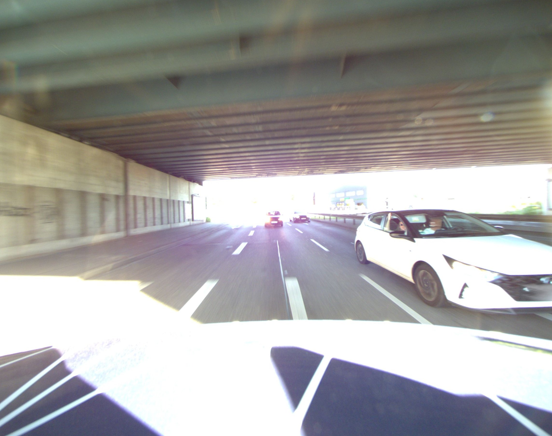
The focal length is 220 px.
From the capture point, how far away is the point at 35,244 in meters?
7.76

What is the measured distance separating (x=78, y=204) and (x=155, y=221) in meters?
6.15

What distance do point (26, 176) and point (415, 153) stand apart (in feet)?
64.2

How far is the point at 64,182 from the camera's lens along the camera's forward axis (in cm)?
880

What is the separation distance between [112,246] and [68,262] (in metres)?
3.02

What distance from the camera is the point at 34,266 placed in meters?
6.69

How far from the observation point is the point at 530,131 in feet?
35.4

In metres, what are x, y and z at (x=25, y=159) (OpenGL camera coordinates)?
(-8.53, 2.01, -7.42)

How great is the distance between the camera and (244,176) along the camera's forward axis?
22.4m

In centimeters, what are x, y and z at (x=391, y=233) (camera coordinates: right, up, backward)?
(284, -37, -539)

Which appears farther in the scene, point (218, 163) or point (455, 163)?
point (455, 163)

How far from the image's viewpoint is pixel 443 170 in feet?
72.3

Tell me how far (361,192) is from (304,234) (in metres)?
54.7

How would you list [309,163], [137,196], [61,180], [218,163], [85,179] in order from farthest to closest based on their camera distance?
[309,163] → [218,163] → [137,196] → [85,179] → [61,180]

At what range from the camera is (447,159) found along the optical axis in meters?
17.0

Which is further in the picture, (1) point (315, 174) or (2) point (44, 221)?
(1) point (315, 174)

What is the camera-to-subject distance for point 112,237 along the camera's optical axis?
11.4m

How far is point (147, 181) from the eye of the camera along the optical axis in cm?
1465

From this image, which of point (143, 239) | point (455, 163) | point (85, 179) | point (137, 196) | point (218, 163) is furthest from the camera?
point (455, 163)

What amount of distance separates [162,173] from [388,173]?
2144 centimetres

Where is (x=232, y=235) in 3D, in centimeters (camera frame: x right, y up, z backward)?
(-291, -119, -1477)

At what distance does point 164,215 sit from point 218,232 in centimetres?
425

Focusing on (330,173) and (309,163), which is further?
(330,173)
